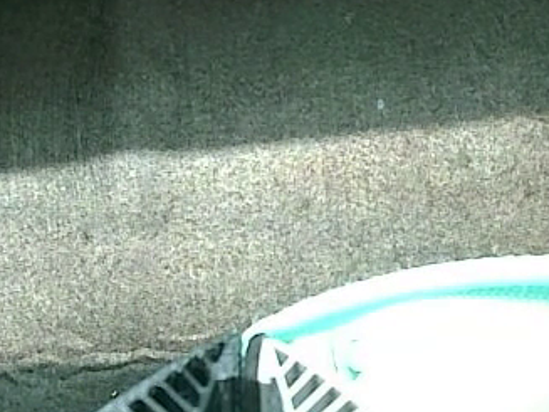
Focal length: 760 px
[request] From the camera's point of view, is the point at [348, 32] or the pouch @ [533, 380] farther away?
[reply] the point at [348, 32]
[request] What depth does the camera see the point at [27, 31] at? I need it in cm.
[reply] 30.7 cm
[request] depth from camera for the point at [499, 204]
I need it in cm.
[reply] 28.0 cm
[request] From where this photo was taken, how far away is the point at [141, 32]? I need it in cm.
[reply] 30.1 cm
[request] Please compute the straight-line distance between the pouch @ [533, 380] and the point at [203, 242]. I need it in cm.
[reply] 14.6 cm
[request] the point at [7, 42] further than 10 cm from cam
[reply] yep
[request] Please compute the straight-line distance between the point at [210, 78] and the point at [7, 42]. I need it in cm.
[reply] 8.3 cm
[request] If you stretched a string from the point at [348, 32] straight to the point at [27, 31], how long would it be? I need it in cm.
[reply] 12.6 cm
